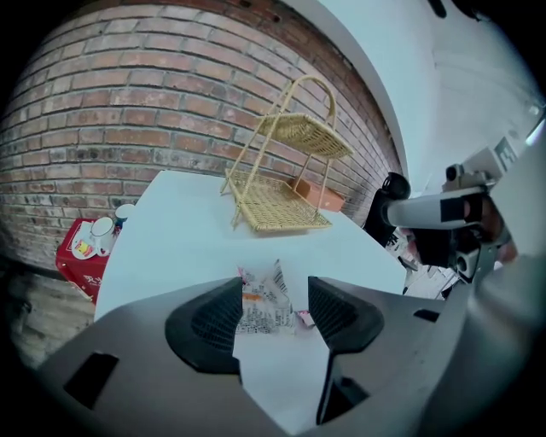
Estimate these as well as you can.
Distance (the point at (x=371, y=209), the two-tier wicker basket seen at (x=286, y=163)): 93 cm
Distance (the point at (x=270, y=116), the point at (x=183, y=165)): 33 cm
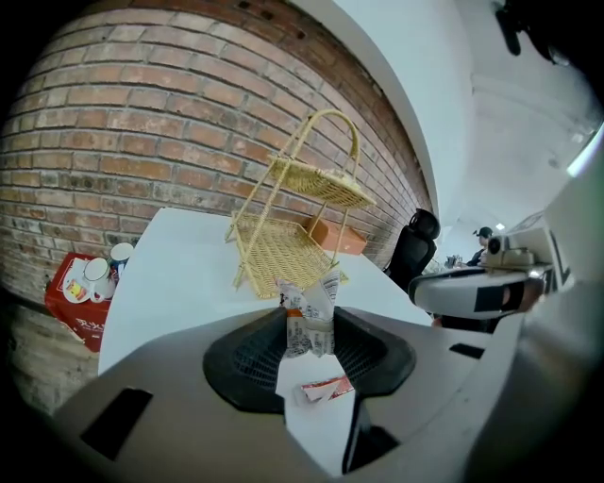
Distance (the crumpled packet seen at (x=316, y=292), the point at (x=312, y=331)): 3 cm
Distance (the point at (x=192, y=162), the point at (x=377, y=124)): 72 cm
